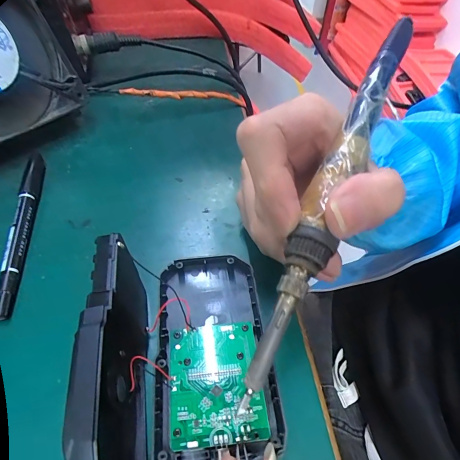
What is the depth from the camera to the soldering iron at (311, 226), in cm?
15.0
